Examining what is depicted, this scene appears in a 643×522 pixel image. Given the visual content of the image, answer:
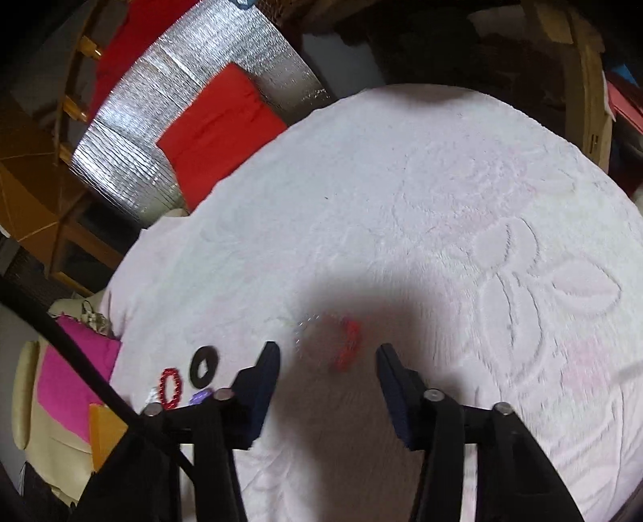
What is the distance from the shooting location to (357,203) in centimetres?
22.5

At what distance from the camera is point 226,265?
0.982 ft

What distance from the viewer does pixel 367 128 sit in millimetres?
293

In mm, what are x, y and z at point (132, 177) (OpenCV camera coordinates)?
(-815, -448, 738)

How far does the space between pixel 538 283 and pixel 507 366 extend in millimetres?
56

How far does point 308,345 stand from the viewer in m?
0.179

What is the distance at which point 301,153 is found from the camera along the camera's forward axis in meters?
0.358

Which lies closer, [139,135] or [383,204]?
[383,204]

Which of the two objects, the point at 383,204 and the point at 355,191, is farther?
the point at 355,191

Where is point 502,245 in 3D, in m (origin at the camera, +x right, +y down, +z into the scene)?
(0.119, -0.026, 0.133)

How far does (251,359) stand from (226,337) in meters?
0.048

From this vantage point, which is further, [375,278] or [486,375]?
[375,278]

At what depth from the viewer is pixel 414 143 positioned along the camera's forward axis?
0.740ft

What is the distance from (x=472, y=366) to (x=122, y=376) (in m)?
0.650

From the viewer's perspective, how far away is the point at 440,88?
265 mm

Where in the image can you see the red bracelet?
[171, 388]

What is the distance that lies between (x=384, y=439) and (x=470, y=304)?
0.093 m

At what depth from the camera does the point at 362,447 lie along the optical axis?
0.399 feet
